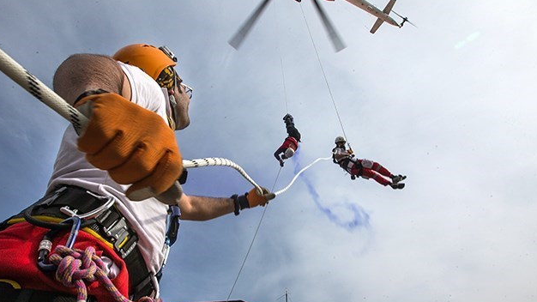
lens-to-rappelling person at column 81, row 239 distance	94.4 cm.
